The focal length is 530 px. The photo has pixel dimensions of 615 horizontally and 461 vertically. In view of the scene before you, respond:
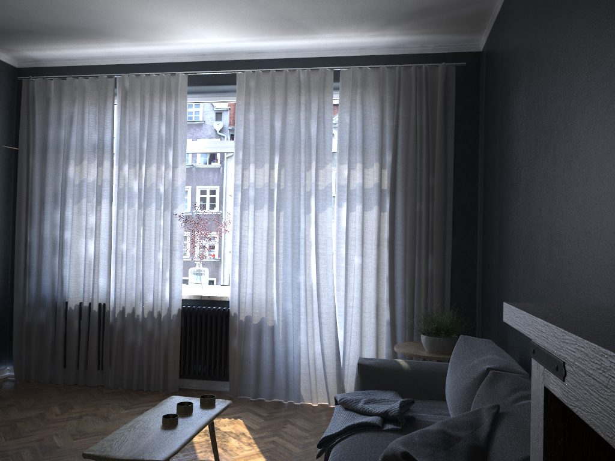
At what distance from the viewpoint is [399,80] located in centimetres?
432

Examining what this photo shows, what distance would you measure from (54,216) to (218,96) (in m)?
1.85

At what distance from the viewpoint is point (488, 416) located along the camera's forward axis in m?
1.75

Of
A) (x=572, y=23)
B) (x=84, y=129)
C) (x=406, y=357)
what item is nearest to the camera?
(x=572, y=23)

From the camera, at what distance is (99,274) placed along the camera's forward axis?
188 inches

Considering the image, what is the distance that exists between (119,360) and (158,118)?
216cm

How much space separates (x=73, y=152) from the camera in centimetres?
485

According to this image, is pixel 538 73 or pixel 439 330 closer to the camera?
pixel 538 73

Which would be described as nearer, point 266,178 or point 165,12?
point 165,12

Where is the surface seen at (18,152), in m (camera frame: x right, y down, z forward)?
(-2.64, -0.79, 4.87)

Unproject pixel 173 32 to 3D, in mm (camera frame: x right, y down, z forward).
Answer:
(-1086, -1675, 4310)

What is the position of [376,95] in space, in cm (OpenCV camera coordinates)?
(57, -118, 439)

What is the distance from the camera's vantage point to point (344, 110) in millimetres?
4428

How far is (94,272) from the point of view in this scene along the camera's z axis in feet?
15.5

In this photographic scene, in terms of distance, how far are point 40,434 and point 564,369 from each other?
3.63m

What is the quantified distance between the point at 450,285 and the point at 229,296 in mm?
1875

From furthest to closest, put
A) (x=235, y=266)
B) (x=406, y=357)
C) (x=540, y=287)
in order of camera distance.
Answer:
(x=235, y=266)
(x=406, y=357)
(x=540, y=287)

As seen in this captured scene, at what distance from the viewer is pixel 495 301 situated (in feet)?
11.8

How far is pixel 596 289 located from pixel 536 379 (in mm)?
1028

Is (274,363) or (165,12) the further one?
(274,363)

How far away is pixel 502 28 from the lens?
3.57m

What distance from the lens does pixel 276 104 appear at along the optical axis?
452 centimetres

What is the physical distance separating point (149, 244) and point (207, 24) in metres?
1.89
